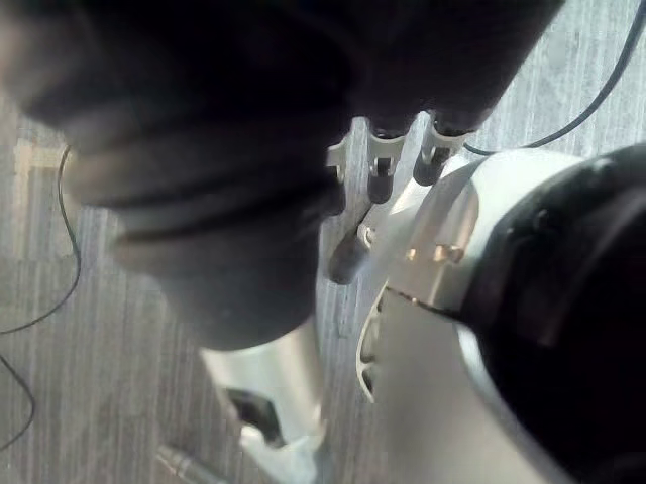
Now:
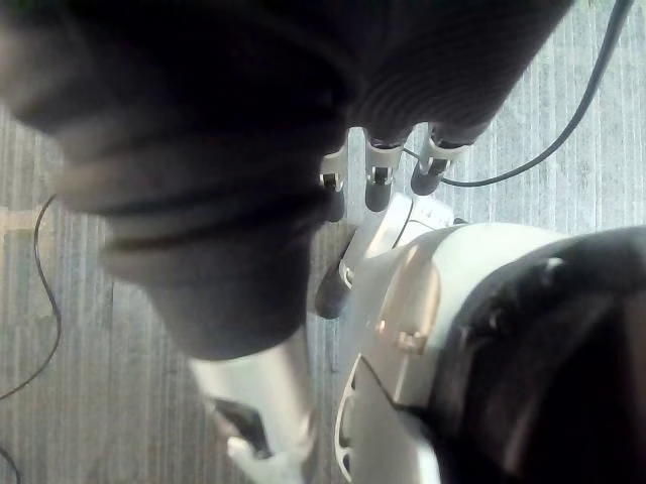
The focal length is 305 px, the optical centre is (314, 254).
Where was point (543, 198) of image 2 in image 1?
hidden
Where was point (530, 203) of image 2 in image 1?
hidden
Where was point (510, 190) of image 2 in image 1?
hidden
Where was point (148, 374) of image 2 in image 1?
[162, 320]
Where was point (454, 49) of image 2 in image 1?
on the gripper
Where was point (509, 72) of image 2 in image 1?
on the gripper
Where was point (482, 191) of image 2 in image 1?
hidden
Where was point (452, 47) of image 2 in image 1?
on the gripper
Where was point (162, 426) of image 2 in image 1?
[172, 369]
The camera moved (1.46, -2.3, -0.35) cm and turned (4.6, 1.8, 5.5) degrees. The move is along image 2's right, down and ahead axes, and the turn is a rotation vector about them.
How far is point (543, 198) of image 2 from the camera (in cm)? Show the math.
In image 1: hidden, so can't triangulate
Depth ≈ 54.5 cm
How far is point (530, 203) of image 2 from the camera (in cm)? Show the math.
In image 1: hidden, so can't triangulate
Depth ≈ 54.7 cm
